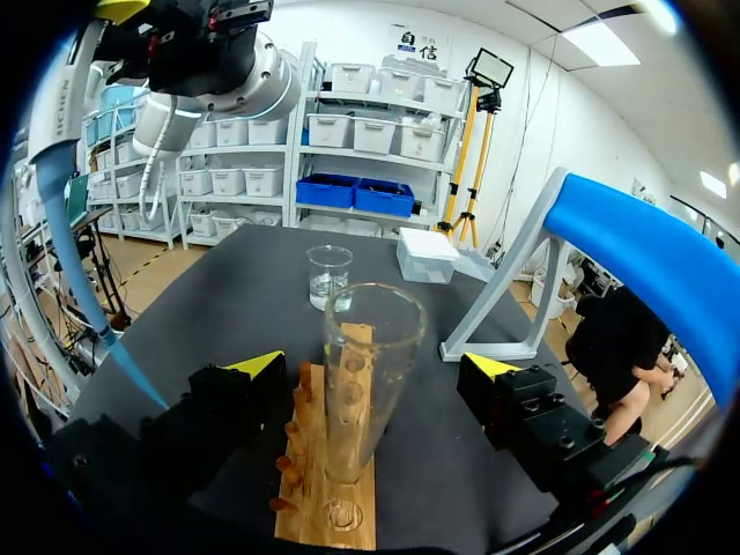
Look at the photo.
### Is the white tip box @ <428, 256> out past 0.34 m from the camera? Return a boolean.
True

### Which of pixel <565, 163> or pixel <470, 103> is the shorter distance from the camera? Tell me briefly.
Of pixel <565, 163> and pixel <470, 103>, the one in front from the camera's view is pixel <470, 103>.

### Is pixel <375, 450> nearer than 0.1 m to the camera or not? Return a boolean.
False

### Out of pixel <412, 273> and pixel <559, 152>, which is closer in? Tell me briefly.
From the camera's viewpoint, the closer of pixel <412, 273> and pixel <559, 152> is pixel <412, 273>.

